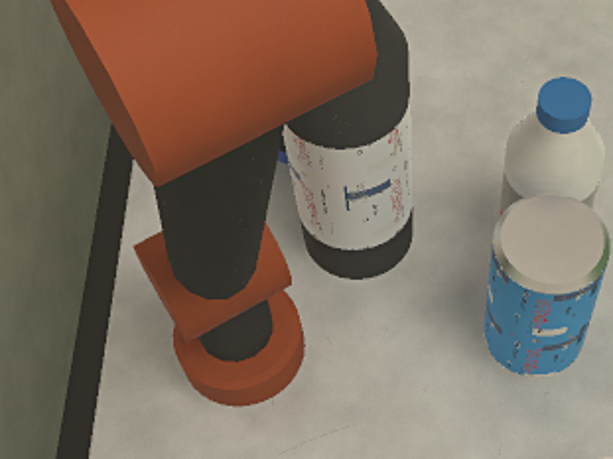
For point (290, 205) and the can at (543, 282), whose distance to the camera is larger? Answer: Point (290, 205)
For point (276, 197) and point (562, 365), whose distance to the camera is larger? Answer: Point (276, 197)
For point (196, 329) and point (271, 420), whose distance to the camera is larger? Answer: Point (271, 420)
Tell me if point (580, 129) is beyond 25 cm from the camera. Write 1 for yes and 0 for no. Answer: 1
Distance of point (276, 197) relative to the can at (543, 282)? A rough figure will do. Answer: ~25 cm
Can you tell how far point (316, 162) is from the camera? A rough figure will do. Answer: ~60 cm
